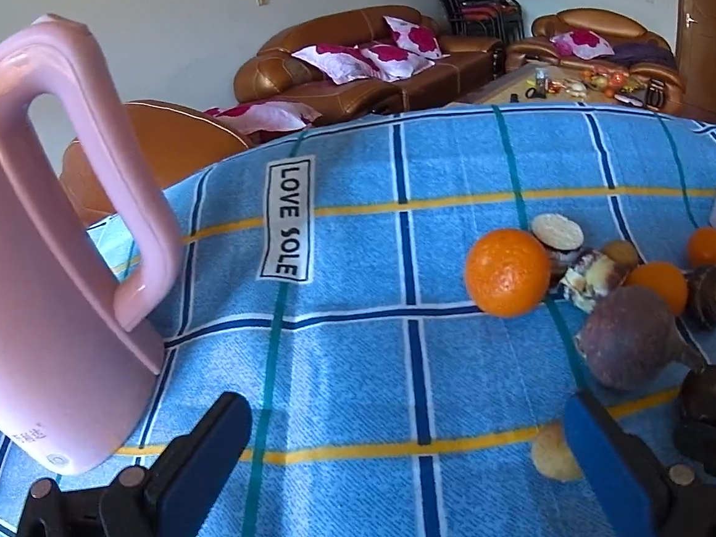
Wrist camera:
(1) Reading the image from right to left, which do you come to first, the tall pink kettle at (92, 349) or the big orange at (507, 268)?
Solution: the big orange
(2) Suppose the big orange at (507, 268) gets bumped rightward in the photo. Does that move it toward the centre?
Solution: no
